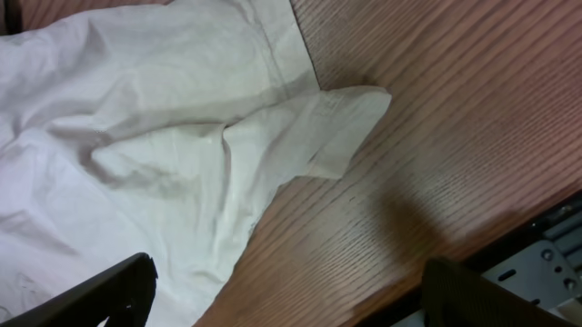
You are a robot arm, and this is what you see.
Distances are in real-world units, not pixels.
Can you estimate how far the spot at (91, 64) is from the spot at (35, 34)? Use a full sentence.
The actual distance between the spot at (35, 34) and the spot at (91, 64) is close to 2.0 inches.
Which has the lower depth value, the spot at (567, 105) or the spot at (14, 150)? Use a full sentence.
Between the spot at (567, 105) and the spot at (14, 150), the lens is nearest to the spot at (567, 105).
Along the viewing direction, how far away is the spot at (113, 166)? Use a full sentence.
The depth of the spot at (113, 166) is 11.2 inches.
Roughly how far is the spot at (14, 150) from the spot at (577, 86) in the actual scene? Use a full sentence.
Between the spot at (14, 150) and the spot at (577, 86), the distance is 19.8 inches.
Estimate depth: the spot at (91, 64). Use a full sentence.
The distance from the camera to the spot at (91, 64) is 10.1 inches.
